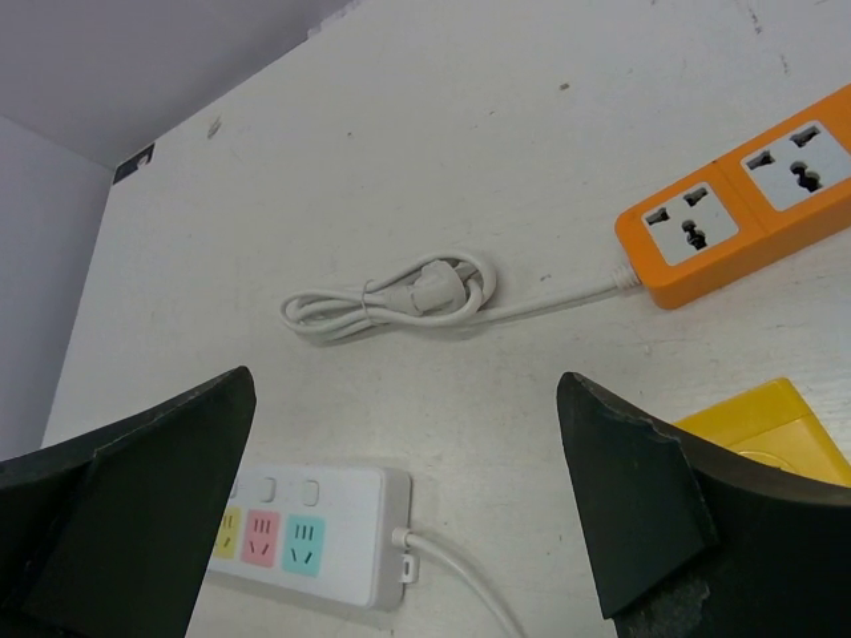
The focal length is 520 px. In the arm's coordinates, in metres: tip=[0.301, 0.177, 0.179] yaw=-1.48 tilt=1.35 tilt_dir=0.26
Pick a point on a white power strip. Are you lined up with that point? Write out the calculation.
White power strip: at (306, 528)
Spot straight below the gripper: (594, 460)
Offset right in the picture ≈ -0.178 m
Offset up in the picture ≈ -0.031 m
Picture right, in the arm's axes = (cos(yaw), sin(yaw)) = (cos(-1.48), sin(-1.48)) = (0.091, -0.996)
Picture up, in the arm's axes = (-sin(yaw), cos(yaw)) = (0.996, 0.091)
Move = offset right × picture right + offset up × picture up = -0.178 × (0.091, -0.996) + (-0.031) × (0.996, 0.091) = (-0.047, 0.174) m
Target = tip + move = (0.301, 0.177) + (-0.047, 0.174) = (0.254, 0.351) m
Length of the move = √((-0.047)² + 0.174²) = 0.180 m
Lined up (within 0.02 m)? 0.180 ≥ 0.02, so no
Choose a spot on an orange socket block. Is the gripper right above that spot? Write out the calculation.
Orange socket block: at (775, 196)
Spot straight below the gripper: (594, 460)
Offset right in the picture ≈ 0.106 m
Offset up in the picture ≈ 0.102 m
Picture right, in the arm's axes = (cos(yaw), sin(yaw)) = (cos(-1.48), sin(-1.48)) = (0.091, -0.996)
Picture up, in the arm's axes = (-sin(yaw), cos(yaw)) = (0.996, 0.091)
Move = offset right × picture right + offset up × picture up = 0.106 × (0.091, -0.996) + 0.102 × (0.996, 0.091) = (0.111, -0.096) m
Target = tip + move = (0.301, 0.177) + (0.111, -0.096) = (0.412, 0.081) m
Length of the move = √(0.111² + (-0.096)²) = 0.147 m
Lined up (within 0.02 m)? 0.147 ≥ 0.02, so no
